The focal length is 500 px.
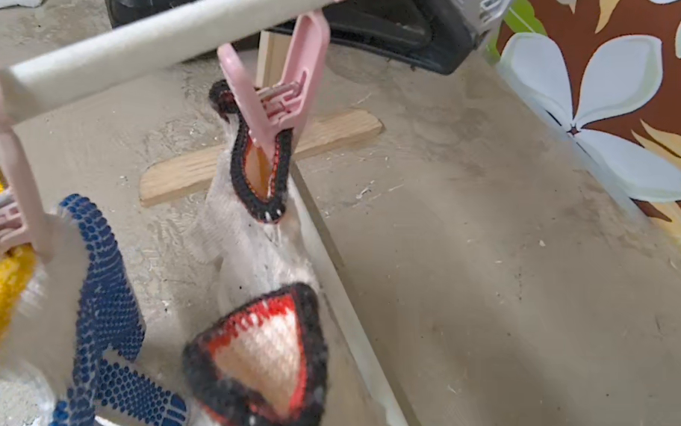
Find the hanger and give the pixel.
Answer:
[179, 42]

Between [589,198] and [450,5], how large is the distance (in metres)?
0.375

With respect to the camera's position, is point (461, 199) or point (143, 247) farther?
point (461, 199)

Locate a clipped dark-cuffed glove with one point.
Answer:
(263, 181)

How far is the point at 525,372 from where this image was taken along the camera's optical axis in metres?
0.384

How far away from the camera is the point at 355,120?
1.575 ft

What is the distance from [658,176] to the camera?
1.634 feet

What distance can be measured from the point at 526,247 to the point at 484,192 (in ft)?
0.182

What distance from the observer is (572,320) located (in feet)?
1.364

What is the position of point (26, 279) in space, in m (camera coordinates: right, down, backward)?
(-0.098, 0.019, -0.145)

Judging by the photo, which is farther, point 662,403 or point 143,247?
point 662,403

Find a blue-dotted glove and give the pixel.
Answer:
[103,294]

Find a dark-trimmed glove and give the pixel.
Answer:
(257, 356)

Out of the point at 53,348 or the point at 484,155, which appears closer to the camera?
the point at 53,348

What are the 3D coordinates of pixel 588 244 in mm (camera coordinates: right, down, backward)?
(204, 23, -459)

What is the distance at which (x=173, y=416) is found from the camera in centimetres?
28.7

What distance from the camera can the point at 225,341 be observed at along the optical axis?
0.333 feet

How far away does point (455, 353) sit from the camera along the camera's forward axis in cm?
38.0

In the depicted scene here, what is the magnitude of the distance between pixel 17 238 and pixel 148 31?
74mm

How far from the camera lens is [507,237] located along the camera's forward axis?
44.5 cm

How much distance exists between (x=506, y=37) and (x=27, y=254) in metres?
0.560
